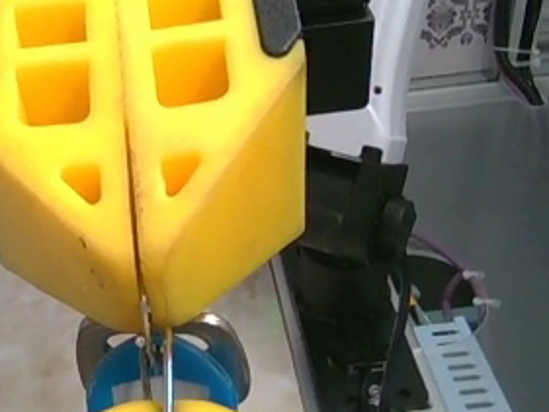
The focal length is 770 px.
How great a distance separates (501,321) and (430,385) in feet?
0.267

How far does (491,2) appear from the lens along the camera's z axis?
31.68 inches

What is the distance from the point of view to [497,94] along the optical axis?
82.0cm

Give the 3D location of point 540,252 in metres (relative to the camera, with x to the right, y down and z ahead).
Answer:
(0.205, 0.036, 0.640)

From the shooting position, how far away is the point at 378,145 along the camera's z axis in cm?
47.7

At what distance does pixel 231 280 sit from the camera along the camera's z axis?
108 mm

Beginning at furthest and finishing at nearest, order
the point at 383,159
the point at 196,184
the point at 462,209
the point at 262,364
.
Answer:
the point at 462,209
the point at 262,364
the point at 383,159
the point at 196,184

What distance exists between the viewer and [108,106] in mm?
100

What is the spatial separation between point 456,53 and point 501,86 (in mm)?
57

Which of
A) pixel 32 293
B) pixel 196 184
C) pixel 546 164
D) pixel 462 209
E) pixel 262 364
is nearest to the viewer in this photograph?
pixel 196 184

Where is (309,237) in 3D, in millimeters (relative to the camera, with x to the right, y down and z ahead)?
(21, 19, 499)

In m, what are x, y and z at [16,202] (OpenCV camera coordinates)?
(-0.034, 0.000, 0.099)

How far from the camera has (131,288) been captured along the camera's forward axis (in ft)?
0.307

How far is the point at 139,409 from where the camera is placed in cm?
8.8

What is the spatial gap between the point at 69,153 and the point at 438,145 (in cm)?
68.7

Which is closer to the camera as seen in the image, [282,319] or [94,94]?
[94,94]

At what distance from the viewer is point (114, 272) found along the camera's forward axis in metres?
0.094

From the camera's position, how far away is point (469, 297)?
0.600 meters

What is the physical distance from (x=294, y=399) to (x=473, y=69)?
0.464 meters

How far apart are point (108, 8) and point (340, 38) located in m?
0.070

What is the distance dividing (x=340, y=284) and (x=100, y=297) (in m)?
0.435

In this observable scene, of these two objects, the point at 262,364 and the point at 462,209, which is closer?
the point at 262,364

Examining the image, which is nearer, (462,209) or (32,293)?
(32,293)
